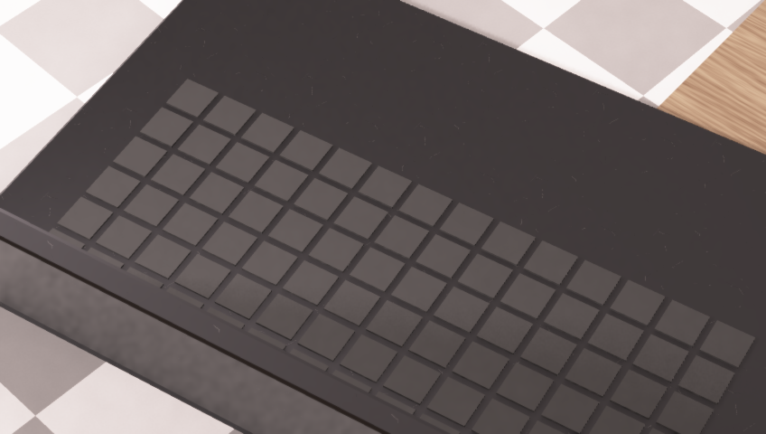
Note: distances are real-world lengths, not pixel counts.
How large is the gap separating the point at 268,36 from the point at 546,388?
0.706 feet

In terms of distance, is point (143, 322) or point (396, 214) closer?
point (143, 322)

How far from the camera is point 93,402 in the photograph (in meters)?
0.728

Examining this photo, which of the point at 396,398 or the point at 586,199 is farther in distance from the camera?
the point at 586,199

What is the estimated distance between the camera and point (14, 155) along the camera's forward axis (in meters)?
0.807

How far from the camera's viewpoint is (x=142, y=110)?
2.635 ft

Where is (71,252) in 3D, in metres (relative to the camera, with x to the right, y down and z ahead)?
(-0.086, 0.010, 0.524)

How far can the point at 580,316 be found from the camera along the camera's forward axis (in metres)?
0.735

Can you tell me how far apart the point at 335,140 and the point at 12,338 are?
155mm

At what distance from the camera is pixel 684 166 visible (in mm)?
784

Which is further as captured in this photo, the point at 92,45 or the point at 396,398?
the point at 92,45

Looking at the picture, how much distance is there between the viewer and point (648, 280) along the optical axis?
74.7 centimetres

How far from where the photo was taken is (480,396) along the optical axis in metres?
0.712

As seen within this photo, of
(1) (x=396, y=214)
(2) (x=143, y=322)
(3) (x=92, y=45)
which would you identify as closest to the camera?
(2) (x=143, y=322)

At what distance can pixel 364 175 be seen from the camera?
0.781m

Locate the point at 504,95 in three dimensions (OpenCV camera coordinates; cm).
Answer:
(5.2, -5.2, 80.9)

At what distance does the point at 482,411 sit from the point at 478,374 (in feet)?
0.052

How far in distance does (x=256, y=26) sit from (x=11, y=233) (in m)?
0.321

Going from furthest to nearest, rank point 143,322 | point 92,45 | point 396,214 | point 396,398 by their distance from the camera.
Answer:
point 92,45
point 396,214
point 396,398
point 143,322

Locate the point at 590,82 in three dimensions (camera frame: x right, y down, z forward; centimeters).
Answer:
(8.8, -5.7, 81.4)

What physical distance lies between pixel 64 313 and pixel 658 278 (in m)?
0.240

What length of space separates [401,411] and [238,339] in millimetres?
49

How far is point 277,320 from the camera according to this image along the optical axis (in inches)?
28.89
